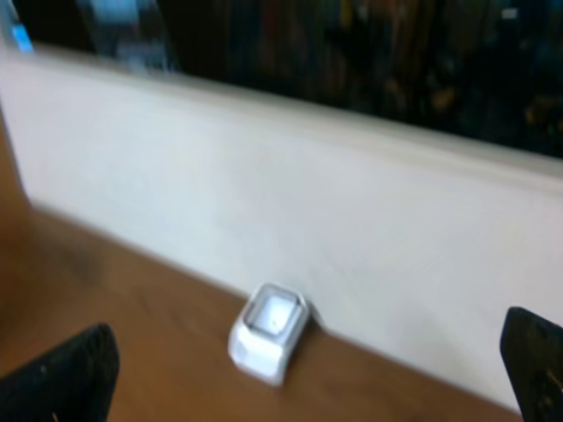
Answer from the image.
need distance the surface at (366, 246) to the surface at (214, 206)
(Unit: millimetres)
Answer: 289 millimeters.
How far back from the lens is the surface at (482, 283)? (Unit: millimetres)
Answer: 517 millimeters.
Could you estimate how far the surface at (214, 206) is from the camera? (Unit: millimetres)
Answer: 704 millimeters.
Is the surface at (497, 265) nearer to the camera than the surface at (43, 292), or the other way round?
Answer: The surface at (497, 265).
